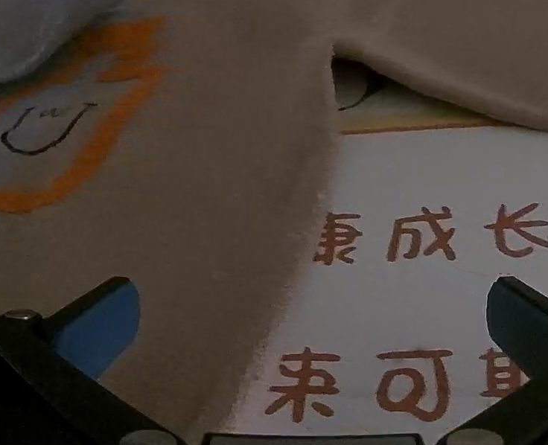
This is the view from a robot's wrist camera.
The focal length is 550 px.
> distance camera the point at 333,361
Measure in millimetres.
183 mm.
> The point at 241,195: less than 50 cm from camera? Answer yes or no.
Yes.
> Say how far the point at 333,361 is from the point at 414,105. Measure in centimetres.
13.9 cm.
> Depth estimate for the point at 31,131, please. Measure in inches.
12.5 in.
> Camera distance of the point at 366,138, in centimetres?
25.4 cm.
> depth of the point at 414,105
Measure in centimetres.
26.1 cm.
